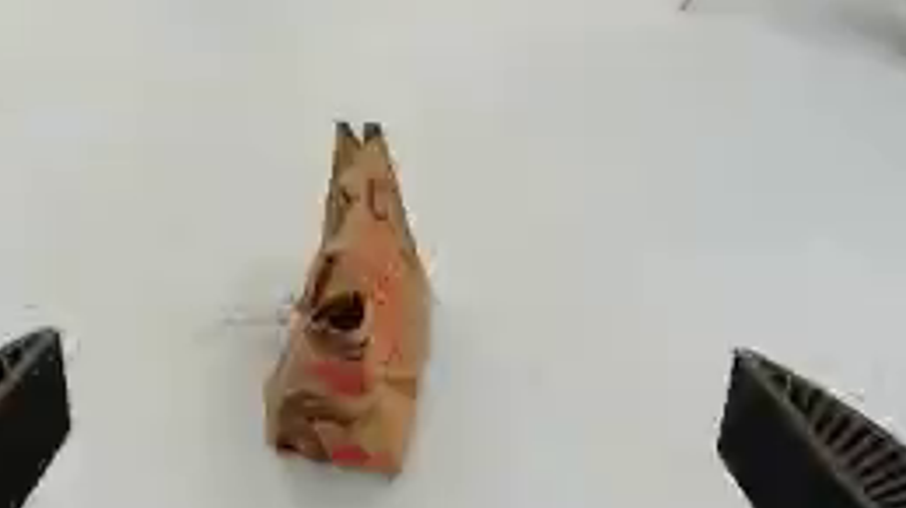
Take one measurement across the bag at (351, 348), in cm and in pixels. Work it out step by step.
True size ~ 39.9 cm
Opposite edges: (328, 460), (391, 158)
Size in the image = sqrt((391 - 328)**2 + (460 - 158)**2) = 309 px
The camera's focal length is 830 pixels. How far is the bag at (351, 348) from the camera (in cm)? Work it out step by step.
Distance = focal length * true size / size in the image = 830 * 39.9 / 309 = 107.2 cm
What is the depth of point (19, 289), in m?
1.324
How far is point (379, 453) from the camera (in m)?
1.058
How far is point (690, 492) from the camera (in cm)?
108.0
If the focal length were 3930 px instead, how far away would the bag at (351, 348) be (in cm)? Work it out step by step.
Distance = focal length * true size / size in the image = 3930 * 39.9 / 309 = 507.5 cm
